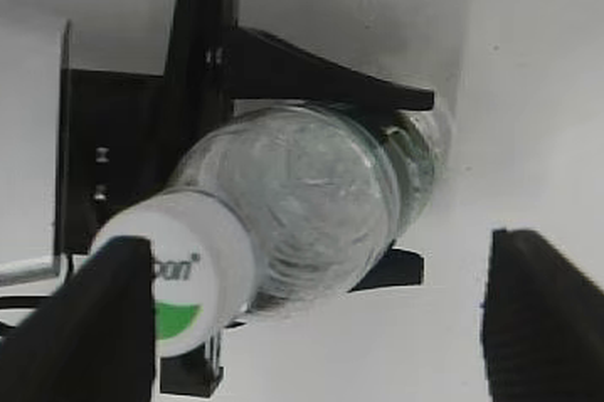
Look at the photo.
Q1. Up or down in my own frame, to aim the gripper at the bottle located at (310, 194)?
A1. down

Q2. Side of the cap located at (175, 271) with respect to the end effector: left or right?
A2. left

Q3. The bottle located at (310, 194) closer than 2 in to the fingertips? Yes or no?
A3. no

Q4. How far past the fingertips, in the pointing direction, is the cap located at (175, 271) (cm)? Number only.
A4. 2.8

